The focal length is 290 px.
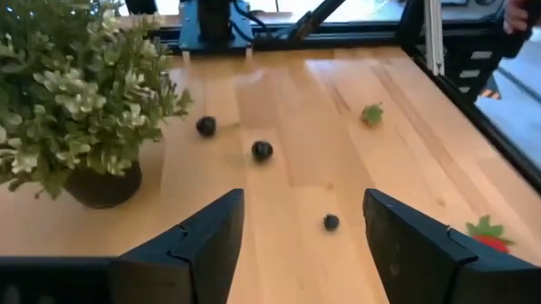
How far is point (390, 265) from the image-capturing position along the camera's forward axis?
8.3 centimetres

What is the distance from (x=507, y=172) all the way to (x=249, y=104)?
0.341 m

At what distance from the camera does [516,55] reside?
1.941 feet

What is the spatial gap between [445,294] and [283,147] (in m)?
0.309

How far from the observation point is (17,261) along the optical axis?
0.036 metres

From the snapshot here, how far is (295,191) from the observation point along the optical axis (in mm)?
318

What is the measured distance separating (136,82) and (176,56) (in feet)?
1.125

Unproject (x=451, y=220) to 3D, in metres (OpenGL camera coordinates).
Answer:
(0.189, -0.071, -0.297)

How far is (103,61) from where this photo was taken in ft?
0.604

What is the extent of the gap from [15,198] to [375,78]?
0.500 metres

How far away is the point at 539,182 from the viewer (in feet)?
1.074

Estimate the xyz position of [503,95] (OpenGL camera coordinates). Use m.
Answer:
(1.503, 0.365, -1.828)

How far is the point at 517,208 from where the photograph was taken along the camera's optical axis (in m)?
0.310

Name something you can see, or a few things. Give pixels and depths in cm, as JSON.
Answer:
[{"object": "small dark berry", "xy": [331, 222], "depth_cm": 28.6}]

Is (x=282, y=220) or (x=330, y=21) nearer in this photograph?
(x=282, y=220)

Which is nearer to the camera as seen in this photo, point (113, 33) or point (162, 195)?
point (113, 33)

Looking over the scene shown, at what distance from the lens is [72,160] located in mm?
185
